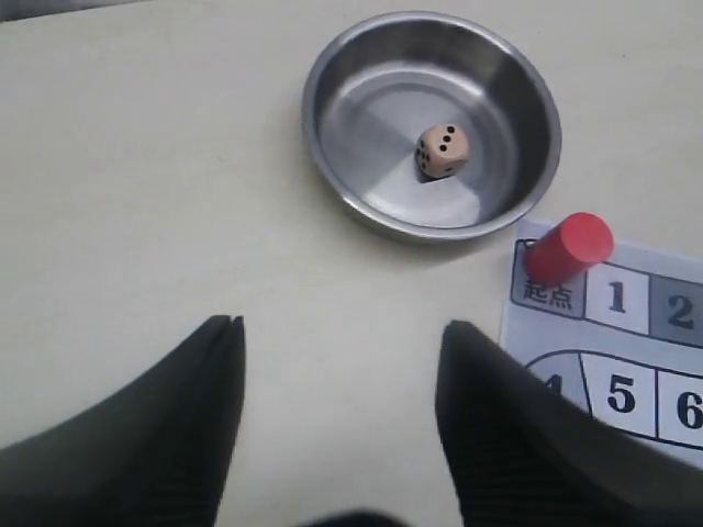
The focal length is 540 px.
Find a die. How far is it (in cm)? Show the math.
Location: (443, 153)
Edge pixels: (415, 159), (468, 142)
Size in the image = √((468 - 415)² + (159 - 142)²) = 56 px
Actual size ≈ 4.0 cm
Depth = focal length · actual size / size in the image = 540 · 4.0 / 56 = 38.6 cm
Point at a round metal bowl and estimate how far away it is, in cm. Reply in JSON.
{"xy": [401, 74], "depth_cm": 42.7}
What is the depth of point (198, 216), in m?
0.368
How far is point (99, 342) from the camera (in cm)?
33.0
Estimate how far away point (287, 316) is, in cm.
34.8
